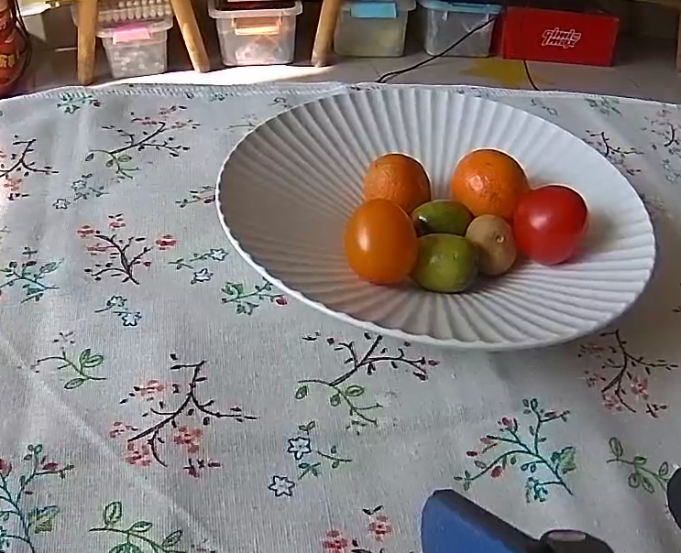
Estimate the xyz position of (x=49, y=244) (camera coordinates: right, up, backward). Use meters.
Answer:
(-0.153, 0.019, -0.339)

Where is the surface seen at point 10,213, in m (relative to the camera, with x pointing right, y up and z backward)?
(-0.186, 0.039, -0.357)

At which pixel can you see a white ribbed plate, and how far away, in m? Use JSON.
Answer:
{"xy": [290, 157], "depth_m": 0.361}

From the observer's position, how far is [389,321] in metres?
0.260

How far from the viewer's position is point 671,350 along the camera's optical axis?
1.032ft

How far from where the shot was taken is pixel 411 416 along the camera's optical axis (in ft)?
0.894

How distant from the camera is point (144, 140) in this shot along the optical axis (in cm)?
41.9

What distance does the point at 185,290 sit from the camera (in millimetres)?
321

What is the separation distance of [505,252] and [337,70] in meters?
1.058

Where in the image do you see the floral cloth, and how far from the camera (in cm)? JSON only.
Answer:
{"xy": [60, 331], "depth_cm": 29.1}

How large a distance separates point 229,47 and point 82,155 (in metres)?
0.934

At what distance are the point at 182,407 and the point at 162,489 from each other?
0.125 feet

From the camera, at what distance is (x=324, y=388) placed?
0.281 m

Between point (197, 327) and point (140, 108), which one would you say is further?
point (140, 108)

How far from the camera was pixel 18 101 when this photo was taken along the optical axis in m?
0.427

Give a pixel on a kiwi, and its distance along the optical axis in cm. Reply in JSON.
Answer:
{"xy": [496, 244], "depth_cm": 31.7}

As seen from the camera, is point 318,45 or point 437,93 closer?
point 437,93

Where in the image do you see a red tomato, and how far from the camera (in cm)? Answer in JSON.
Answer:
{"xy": [551, 223], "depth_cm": 30.5}

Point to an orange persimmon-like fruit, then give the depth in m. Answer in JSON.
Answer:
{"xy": [378, 242], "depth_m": 0.295}

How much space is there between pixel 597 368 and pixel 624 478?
5.8cm

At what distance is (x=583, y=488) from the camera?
0.816 ft

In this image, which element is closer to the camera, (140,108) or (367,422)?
(367,422)
